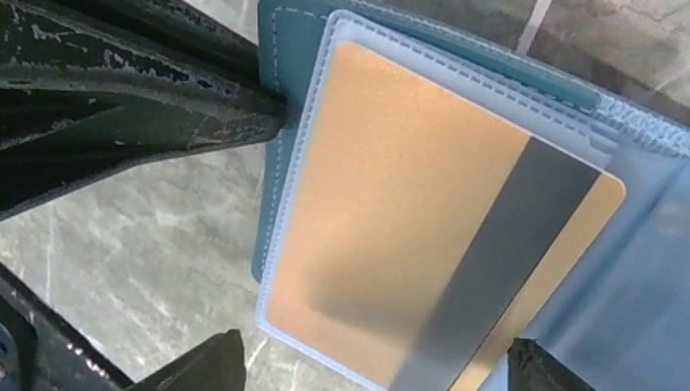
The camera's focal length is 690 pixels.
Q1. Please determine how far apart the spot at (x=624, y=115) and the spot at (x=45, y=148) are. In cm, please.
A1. ~10.2 centimetres

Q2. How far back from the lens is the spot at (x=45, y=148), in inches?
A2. I'd estimate 5.1 inches.

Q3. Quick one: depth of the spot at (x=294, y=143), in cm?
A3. Depth: 14.0 centimetres.

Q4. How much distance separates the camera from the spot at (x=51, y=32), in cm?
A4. I'd say 10.0 centimetres.

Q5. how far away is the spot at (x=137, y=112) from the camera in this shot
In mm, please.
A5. It's roughly 121 millimetres from the lens.

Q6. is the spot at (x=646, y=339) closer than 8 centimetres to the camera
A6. no

